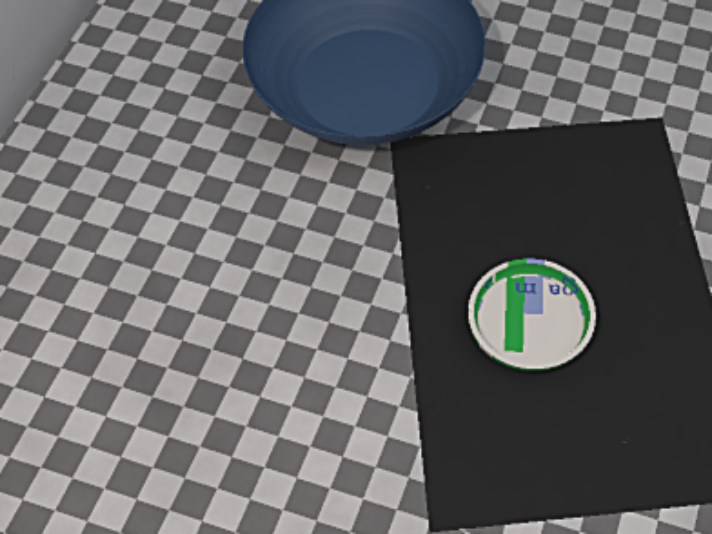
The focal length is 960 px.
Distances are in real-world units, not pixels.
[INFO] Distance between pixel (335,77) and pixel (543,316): 288mm
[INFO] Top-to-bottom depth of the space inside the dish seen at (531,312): 11mm
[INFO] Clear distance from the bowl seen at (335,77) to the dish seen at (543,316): 125mm
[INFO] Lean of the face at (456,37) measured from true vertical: 45 degrees
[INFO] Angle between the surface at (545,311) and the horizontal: 0 degrees
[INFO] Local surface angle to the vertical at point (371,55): 90 degrees
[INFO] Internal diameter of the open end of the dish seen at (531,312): 86mm
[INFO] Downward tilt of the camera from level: 57 degrees
